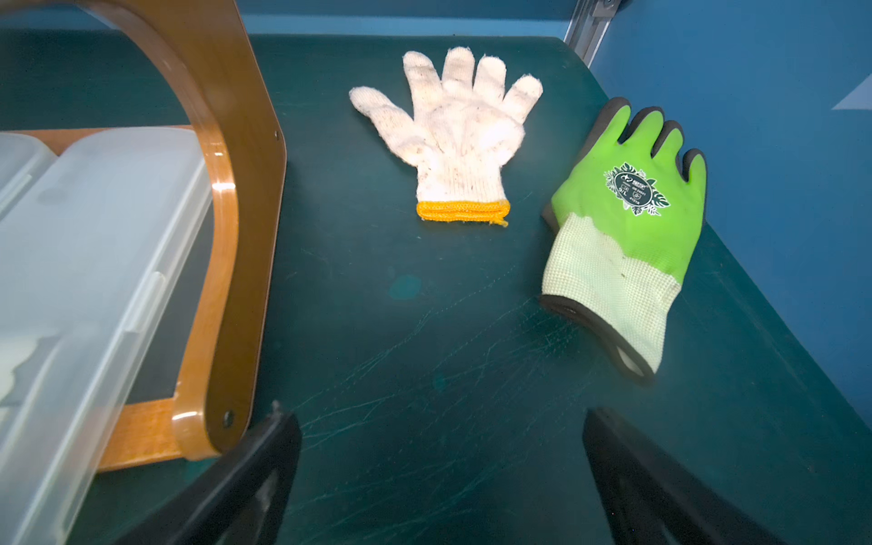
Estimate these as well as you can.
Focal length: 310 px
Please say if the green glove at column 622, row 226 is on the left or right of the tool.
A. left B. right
B.

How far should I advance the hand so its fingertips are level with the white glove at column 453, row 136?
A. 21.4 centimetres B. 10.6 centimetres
A.

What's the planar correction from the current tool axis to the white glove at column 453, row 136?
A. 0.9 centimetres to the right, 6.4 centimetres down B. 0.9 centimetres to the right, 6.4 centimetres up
B.

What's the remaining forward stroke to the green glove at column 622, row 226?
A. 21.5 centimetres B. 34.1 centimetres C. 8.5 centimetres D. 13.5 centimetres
D.

